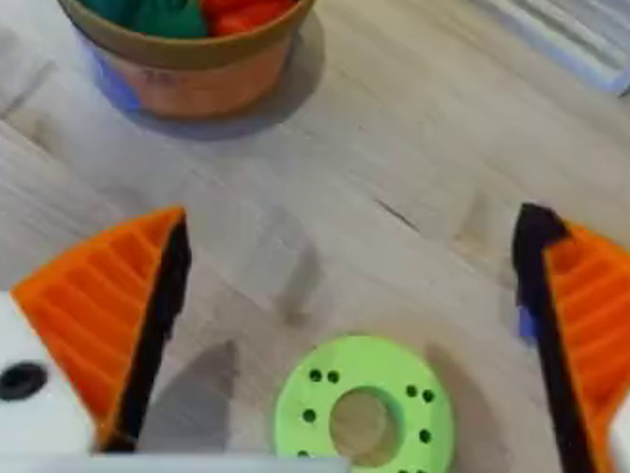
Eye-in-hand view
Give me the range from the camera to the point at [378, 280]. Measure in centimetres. Roughly 38.5 centimetres from the viewpoint.
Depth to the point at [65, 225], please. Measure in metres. The point at [65, 225] sits about 0.373 metres away.
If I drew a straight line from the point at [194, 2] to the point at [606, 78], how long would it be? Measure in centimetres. Estimated: 26.8 centimetres.
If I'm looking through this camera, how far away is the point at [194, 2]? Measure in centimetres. Estimated at 35.8 centimetres.
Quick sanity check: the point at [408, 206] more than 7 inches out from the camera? yes
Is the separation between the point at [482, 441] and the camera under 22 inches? yes
